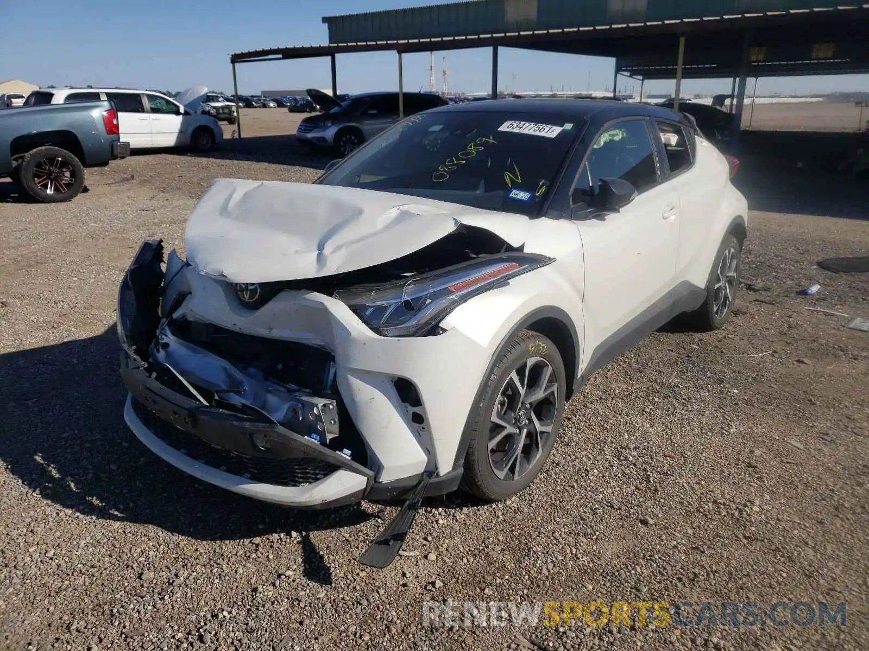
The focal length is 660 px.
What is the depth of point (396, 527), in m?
2.416
